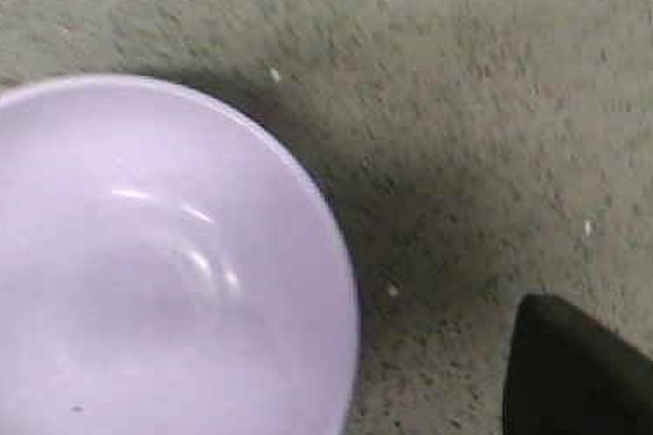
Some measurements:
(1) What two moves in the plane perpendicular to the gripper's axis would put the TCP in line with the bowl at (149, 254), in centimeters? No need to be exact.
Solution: Move 3 centimeters to the left and 6 centimeters down.
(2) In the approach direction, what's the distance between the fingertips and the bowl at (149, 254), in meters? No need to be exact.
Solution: Approx. 0.13 meters.
